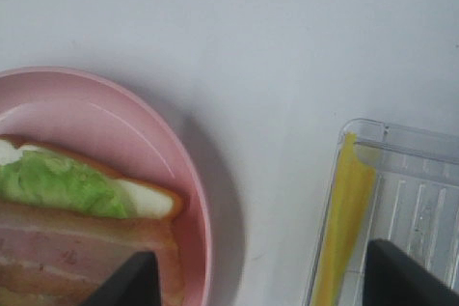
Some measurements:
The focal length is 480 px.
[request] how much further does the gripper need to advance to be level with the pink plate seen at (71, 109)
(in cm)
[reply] 17.5cm
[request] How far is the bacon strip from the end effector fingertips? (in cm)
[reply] 17.7cm
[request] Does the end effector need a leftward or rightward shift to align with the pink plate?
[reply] left
